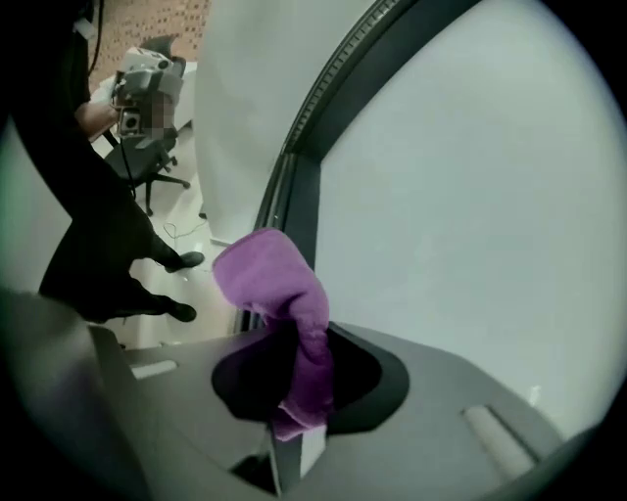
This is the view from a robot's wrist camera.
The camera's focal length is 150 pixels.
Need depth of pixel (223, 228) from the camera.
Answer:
approximately 0.802m
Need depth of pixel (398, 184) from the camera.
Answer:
approximately 0.124m
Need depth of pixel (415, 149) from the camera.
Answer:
approximately 0.107m
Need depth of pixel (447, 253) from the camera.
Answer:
approximately 0.078m
